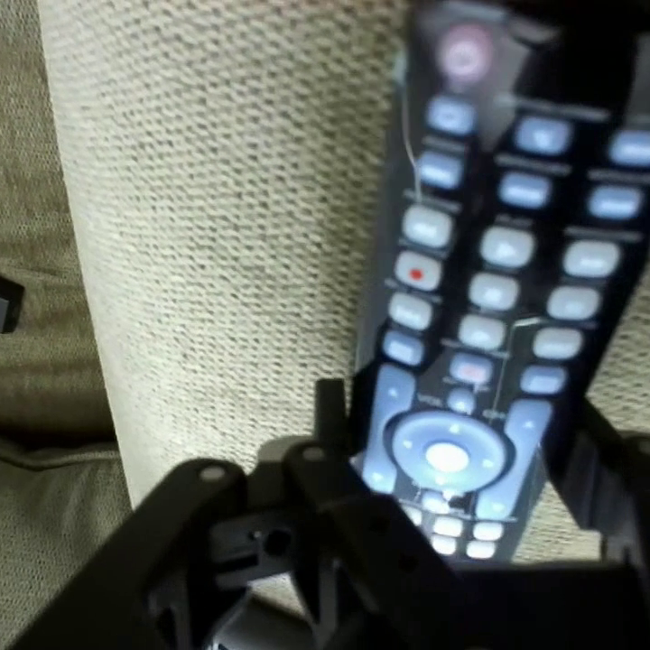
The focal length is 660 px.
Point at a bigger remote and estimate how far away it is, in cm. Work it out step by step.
Position in the image: (492, 291)
Edges: (383, 176), (632, 293)
Apparent size = √((632 - 383)² + (293 - 176)²) = 275 px
Actual size ≈ 4.9 cm
Distance from the camera = focal length · actual size / apparent size = 660 · 4.9 / 275 = 11.8 cm
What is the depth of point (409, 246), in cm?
12.1
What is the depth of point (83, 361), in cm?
55.1
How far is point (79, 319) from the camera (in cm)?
52.8
